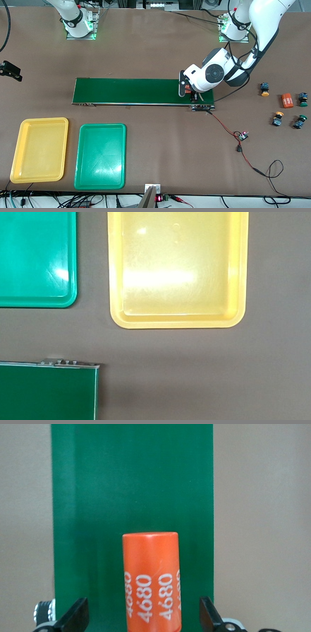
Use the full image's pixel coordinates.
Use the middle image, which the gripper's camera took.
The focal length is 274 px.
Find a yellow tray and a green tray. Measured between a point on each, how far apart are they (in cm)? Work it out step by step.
Yellow tray: pixel (178, 247), depth ~ 54.1 cm
Green tray: pixel (10, 240), depth ~ 53.9 cm
Difference in the image plane ~ 33.4 cm
Depth difference = 54.1 - 53.9 = 0.2 cm
Distance = sqrt(difference in the image plane**2 + depth difference**2) = sqrt(33.4**2 + 0.2**2) = 33.4 cm
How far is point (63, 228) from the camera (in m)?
0.535
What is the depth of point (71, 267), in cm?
53.0
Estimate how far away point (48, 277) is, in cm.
54.8
